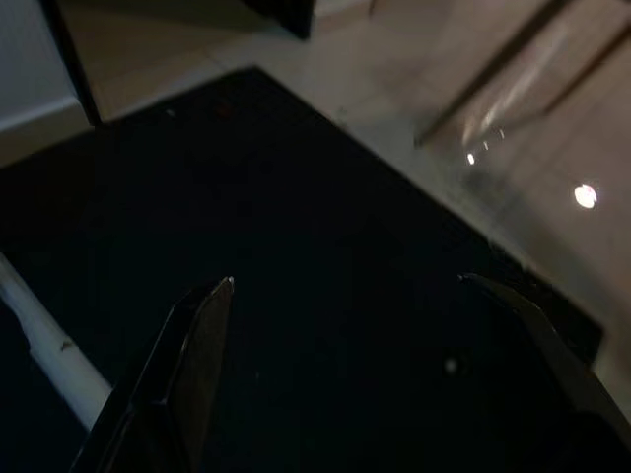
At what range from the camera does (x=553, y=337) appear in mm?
76

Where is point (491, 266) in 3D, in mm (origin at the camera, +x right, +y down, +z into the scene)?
(421, 82, 955)

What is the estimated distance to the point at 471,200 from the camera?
1065mm

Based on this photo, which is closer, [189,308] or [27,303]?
[189,308]

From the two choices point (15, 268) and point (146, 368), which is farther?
point (15, 268)

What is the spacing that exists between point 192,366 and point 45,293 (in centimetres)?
85.3

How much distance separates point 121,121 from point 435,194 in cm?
83.5

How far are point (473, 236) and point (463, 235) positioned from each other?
0.026 meters

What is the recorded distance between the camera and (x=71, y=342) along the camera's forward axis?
0.724m

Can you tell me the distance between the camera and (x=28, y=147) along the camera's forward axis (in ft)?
3.040

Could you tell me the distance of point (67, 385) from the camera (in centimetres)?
69.0

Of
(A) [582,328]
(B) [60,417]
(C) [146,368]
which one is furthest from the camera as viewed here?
(A) [582,328]

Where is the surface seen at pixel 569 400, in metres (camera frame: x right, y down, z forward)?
(0.041, 0.027, 0.065)

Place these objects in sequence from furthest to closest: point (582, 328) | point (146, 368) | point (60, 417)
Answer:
point (582, 328)
point (60, 417)
point (146, 368)

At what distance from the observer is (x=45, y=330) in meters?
0.727

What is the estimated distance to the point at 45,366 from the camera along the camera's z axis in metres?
0.700

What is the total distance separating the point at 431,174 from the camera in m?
1.094

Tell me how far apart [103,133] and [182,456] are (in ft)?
3.580

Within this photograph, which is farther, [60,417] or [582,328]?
[582,328]

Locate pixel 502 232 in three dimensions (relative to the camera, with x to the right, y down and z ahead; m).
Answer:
(0.479, 0.000, 1.024)

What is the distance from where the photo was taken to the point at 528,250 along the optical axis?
1.003 m

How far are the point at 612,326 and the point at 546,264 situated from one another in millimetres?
190

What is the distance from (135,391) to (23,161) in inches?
42.77
